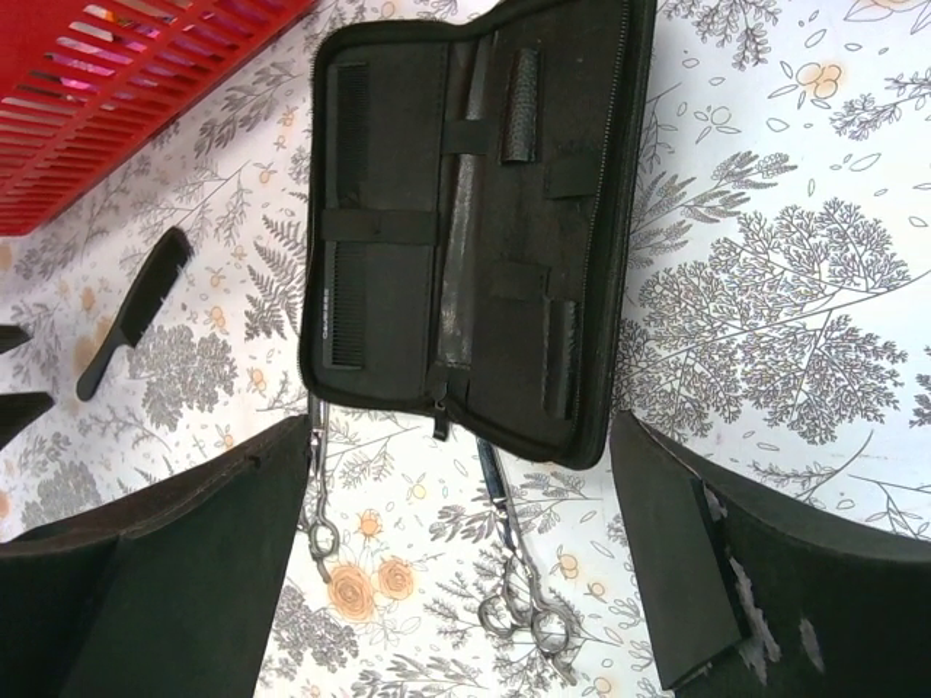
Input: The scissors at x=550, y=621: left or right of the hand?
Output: right
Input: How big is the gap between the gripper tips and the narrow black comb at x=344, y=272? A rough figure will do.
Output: 22 centimeters
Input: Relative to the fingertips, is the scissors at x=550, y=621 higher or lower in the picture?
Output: lower
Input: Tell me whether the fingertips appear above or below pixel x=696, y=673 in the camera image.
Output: above
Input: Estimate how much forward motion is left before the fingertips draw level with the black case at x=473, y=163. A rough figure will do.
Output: 19 centimeters
